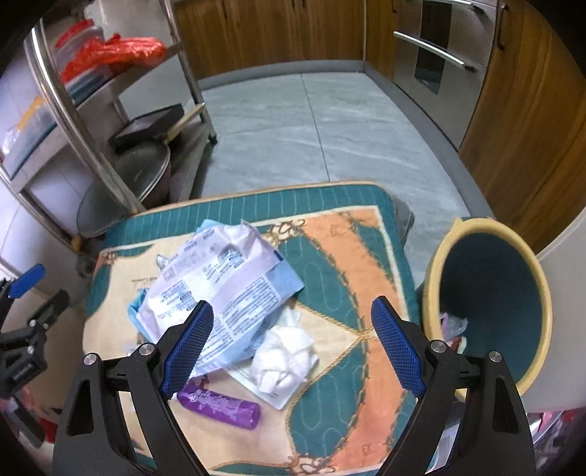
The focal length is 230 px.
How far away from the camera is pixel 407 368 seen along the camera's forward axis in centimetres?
6.7

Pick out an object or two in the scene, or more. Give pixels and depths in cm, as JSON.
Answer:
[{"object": "crumpled tissue", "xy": [286, 352], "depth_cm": 17.0}, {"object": "patterned table", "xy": [352, 256], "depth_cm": 26.7}]

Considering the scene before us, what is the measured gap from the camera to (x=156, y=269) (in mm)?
287

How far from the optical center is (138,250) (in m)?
0.306

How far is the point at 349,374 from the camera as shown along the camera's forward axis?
0.660ft

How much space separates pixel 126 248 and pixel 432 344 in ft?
1.371

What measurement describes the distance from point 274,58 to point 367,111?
774 millimetres

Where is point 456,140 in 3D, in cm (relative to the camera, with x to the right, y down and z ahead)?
(52.5, -32.9, 53.4)

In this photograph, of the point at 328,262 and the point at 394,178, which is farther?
the point at 394,178

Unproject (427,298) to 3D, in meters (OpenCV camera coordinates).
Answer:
(0.142, 0.060, 0.204)

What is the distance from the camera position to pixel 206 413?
166mm

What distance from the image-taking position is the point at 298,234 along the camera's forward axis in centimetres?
29.2

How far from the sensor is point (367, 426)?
0.545 feet

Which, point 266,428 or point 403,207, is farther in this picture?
point 403,207

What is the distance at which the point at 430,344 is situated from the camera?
66 mm

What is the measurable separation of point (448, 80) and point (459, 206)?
0.429 metres

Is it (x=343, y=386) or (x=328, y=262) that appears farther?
(x=328, y=262)

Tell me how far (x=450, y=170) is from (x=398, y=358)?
0.792 metres
